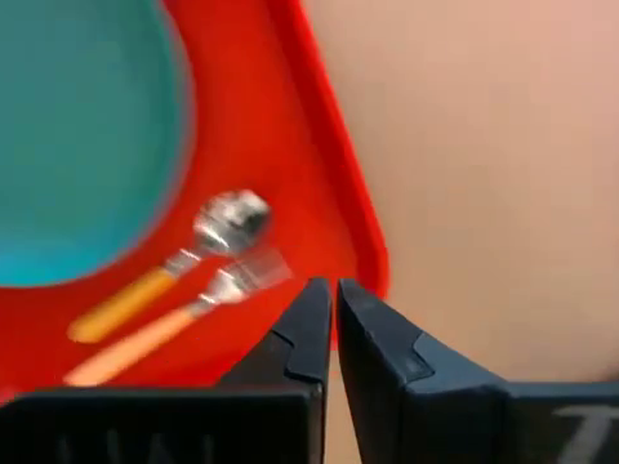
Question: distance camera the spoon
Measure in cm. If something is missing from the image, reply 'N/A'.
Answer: The spoon sits about 36.9 centimeters away.

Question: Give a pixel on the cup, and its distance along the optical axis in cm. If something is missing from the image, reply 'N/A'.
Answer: N/A

